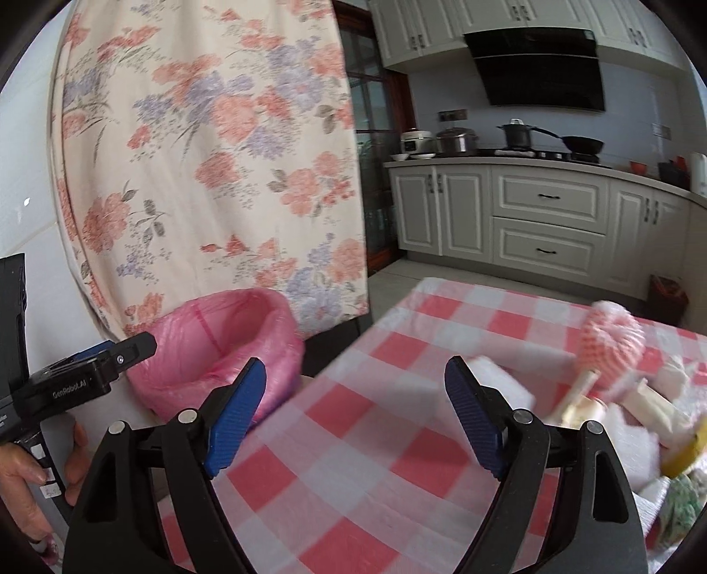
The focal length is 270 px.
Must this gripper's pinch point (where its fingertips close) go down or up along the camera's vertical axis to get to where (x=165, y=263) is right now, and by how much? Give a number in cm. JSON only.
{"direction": "up", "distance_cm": 8.8}

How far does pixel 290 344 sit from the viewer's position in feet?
1.03

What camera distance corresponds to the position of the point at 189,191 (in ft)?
1.35

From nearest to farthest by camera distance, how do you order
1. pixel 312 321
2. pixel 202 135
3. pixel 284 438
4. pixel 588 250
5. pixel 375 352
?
pixel 284 438 < pixel 375 352 < pixel 202 135 < pixel 312 321 < pixel 588 250

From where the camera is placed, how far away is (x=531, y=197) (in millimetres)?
1251

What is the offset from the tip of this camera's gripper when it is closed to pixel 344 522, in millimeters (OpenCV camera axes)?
(-10, 145, 28)

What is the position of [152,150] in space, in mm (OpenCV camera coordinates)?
(-361, -251, 333)

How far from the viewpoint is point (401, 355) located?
0.33 meters

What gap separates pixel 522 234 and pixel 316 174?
1353mm

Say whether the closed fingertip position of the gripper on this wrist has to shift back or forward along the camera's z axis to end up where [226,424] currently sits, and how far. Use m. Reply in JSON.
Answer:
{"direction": "back", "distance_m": 0.053}

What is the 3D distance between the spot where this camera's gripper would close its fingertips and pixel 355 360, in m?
0.21

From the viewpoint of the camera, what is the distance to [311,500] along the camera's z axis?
17.9 cm

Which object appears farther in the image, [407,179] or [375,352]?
[407,179]

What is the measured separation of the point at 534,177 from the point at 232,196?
1505mm

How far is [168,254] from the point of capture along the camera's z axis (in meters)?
0.41

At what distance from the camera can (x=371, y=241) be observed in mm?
2208

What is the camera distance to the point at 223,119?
0.40 metres

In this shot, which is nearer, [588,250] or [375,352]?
[375,352]

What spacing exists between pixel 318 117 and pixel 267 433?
65.1 cm

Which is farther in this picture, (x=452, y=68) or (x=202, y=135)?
(x=452, y=68)

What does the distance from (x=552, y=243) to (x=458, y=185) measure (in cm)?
68.9

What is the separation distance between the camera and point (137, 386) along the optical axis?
0.723 ft

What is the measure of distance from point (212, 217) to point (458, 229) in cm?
160.1

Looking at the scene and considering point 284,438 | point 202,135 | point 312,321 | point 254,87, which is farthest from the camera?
point 312,321

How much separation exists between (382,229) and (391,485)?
2189 mm

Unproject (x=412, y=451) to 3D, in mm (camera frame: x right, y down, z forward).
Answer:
(50, 143, 210)

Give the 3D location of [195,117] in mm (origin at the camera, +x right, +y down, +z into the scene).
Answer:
(-299, -325, 366)
